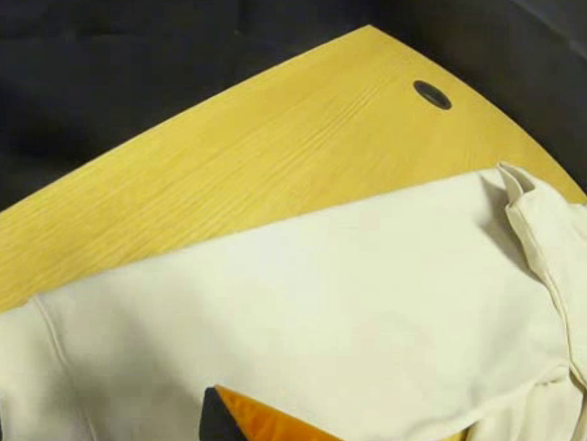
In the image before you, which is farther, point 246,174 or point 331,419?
point 246,174

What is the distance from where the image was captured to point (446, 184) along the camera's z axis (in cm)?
34.0

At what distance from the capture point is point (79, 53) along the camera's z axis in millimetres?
570

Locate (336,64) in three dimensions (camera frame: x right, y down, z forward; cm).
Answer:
(6.1, -18.7, 42.9)

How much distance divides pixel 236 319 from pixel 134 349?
0.054 m

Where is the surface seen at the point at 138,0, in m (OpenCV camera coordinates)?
(-0.204, -0.401, 0.542)

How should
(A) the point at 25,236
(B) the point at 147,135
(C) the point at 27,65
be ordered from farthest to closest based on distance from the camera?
1. (C) the point at 27,65
2. (B) the point at 147,135
3. (A) the point at 25,236

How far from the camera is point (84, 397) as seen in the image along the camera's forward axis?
0.150 m

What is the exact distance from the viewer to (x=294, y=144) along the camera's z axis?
0.307m

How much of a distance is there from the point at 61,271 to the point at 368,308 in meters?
0.174

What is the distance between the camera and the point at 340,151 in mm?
322

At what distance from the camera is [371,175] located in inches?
12.48

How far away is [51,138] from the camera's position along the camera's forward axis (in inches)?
26.89

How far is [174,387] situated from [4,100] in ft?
2.220

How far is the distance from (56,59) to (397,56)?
0.534 metres

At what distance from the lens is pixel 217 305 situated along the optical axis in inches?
8.01

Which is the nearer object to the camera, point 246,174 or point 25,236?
point 25,236

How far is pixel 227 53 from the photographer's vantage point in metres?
0.706

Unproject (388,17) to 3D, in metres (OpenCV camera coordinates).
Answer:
(0.187, -0.347, 0.581)

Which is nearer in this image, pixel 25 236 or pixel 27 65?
pixel 25 236

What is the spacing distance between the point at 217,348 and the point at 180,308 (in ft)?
0.096

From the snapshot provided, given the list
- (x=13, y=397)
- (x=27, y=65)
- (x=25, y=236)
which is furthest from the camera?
(x=27, y=65)

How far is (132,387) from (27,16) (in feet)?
2.055
